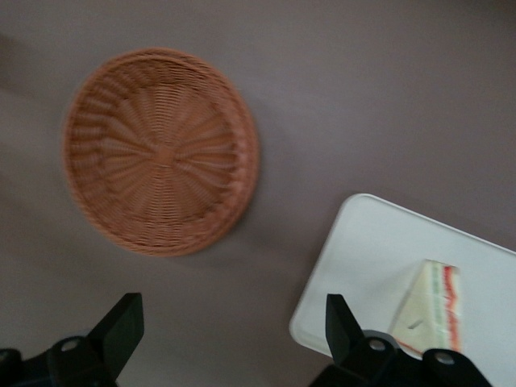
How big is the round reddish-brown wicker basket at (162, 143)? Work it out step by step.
Real span ~ 28.9 cm
Edges: (161, 48), (161, 255)
Span in pixels = 255 - 48 = 207 px
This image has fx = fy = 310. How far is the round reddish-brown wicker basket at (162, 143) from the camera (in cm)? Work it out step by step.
Depth = focal length * real span / span in pixels = 310 * 28.9 / 207 = 43.3 cm
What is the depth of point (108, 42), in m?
0.480
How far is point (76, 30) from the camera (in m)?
0.482
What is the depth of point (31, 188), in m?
0.524
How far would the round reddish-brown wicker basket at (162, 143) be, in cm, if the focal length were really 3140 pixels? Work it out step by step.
Depth = focal length * real span / span in pixels = 3140 * 28.9 / 207 = 438.4 cm
